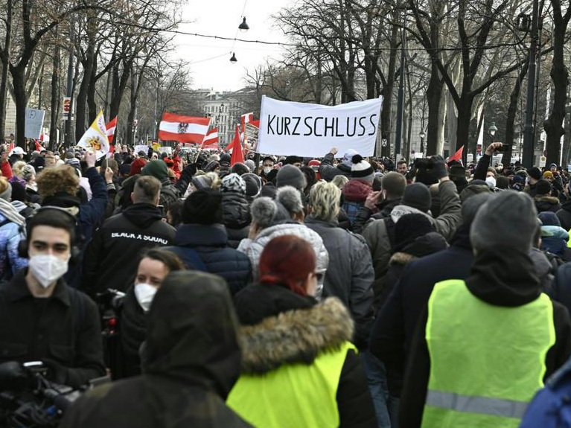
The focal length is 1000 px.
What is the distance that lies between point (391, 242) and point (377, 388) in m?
1.06

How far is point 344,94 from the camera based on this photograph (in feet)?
151

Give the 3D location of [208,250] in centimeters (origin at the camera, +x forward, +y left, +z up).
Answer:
(587, 45, -21)

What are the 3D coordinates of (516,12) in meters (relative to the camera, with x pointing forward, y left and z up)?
(37.45, -8.62, 7.54)

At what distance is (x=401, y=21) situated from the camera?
36.1 metres

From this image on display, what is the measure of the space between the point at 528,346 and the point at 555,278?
4.42 feet

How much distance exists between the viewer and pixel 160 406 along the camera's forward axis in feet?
8.52

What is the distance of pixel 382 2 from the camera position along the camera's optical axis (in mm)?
30977

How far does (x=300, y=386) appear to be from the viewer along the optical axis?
3.63 meters

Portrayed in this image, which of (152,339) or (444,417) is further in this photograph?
(444,417)

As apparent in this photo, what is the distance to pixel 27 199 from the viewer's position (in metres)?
9.58

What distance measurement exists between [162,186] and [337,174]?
271 cm

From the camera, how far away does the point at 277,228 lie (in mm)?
5965

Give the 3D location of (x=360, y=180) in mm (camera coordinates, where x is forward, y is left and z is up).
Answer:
(10245, -770, 343)

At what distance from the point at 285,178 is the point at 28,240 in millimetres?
4915

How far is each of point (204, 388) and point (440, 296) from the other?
5.08ft

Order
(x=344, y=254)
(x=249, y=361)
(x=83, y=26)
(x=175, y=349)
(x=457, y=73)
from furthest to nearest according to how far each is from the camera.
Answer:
(x=457, y=73) → (x=83, y=26) → (x=344, y=254) → (x=249, y=361) → (x=175, y=349)

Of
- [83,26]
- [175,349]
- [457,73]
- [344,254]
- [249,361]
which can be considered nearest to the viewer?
[175,349]

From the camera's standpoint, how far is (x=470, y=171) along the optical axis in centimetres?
2891

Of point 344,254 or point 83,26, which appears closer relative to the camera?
point 344,254

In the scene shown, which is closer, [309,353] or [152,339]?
[152,339]

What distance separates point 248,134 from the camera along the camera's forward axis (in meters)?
30.3

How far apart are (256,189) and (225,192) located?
2268mm
